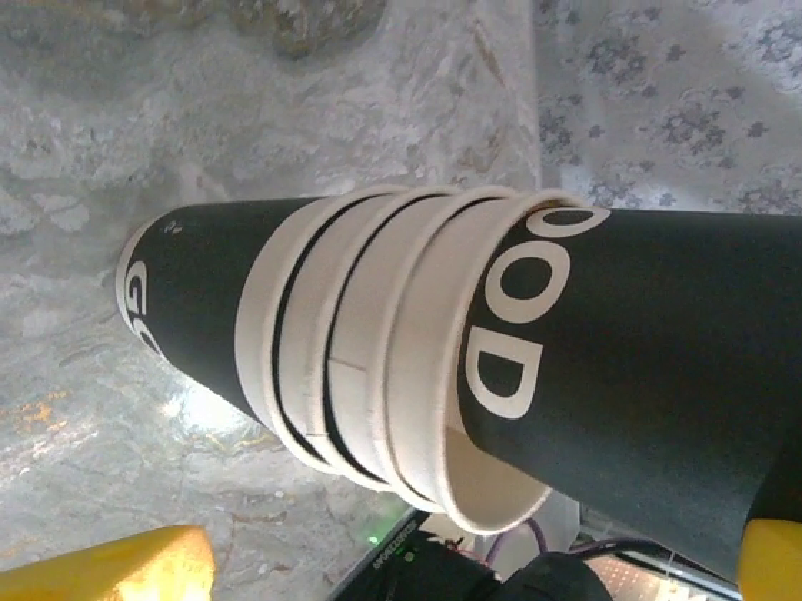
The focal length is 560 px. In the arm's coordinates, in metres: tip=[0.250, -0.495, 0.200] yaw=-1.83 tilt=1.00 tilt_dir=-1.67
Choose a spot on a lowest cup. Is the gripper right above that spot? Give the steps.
Lowest cup: at (200, 329)
Spot straight below the gripper: (30, 361)
Offset right in the image ≈ 0.019 m
Offset up in the image ≈ 0.017 m
Image right, in the arm's axes = (cos(yaw), sin(yaw)) = (cos(-1.83), sin(-1.83)) = (-0.256, -0.967)
Image up, in the arm's axes = (-sin(yaw), cos(yaw)) = (0.967, -0.256)
Move = offset right × image right + offset up × image up = 0.019 × (-0.256, -0.967) + 0.017 × (0.967, -0.256) = (0.012, -0.023) m
Goal = tip + move = (0.250, -0.495) + (0.012, -0.023) = (0.262, -0.518) m
Length of the move = √(0.012² + (-0.023)²) = 0.026 m
Lined up (within 0.02 m)? 0.026 ≥ 0.02, so no
